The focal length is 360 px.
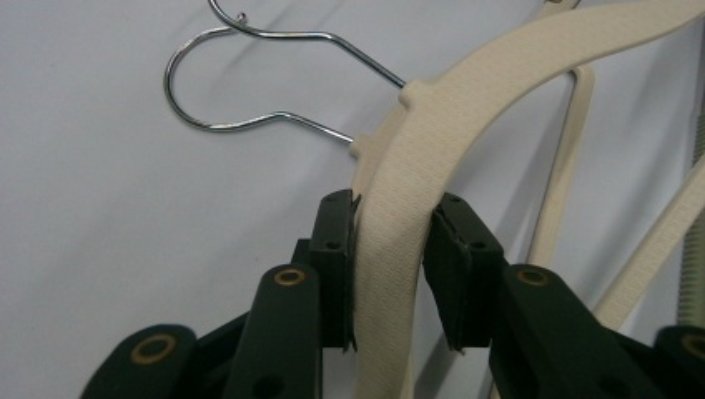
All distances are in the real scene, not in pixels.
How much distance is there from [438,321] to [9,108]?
0.163 metres

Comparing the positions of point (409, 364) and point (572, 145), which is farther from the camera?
point (572, 145)

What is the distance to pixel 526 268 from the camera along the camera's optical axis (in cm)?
6.9

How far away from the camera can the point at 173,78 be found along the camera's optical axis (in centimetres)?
13.5

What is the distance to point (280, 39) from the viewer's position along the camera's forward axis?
14.4 cm

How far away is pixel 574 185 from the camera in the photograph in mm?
130

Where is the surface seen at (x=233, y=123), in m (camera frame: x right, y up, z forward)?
(-0.043, 0.027, 0.129)

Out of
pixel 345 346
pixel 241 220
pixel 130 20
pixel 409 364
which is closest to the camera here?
pixel 345 346

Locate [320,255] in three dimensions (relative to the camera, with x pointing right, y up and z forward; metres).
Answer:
(-0.006, -0.011, 0.071)

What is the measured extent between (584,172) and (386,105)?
0.077 m

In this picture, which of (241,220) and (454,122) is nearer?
(454,122)

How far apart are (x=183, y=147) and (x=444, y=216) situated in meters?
0.094

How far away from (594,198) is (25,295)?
0.614 feet

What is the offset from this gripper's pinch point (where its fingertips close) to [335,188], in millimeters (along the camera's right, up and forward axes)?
(-16, 11, 10)

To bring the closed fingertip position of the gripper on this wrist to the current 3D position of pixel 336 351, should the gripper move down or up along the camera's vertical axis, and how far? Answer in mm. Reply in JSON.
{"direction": "down", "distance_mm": 34}

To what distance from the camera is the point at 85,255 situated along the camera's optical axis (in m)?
0.111

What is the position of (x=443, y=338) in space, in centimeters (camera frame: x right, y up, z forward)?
(2.7, -4.2, 10.9)

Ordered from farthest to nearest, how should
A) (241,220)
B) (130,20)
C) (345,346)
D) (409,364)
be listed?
(130,20), (241,220), (409,364), (345,346)

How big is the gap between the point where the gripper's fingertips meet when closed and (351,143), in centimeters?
3.2

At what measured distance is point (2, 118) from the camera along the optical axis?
125mm

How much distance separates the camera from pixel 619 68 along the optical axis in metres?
0.150

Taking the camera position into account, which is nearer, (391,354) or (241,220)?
(391,354)

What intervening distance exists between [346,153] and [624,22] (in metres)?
0.083

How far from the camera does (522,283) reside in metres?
0.065

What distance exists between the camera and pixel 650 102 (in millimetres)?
145

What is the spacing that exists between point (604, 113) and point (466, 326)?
0.119 metres

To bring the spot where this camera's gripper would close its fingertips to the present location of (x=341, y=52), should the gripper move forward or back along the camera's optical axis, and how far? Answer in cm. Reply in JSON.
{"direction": "forward", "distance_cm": 3.0}
